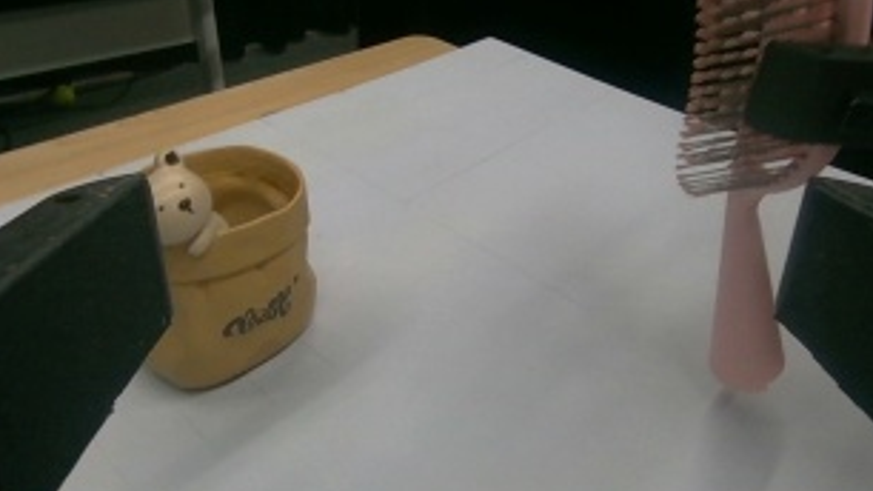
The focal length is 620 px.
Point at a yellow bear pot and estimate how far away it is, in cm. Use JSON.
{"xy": [229, 269], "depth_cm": 23.9}
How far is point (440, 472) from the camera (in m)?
0.24
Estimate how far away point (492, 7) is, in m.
1.50
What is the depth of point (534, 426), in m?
0.27
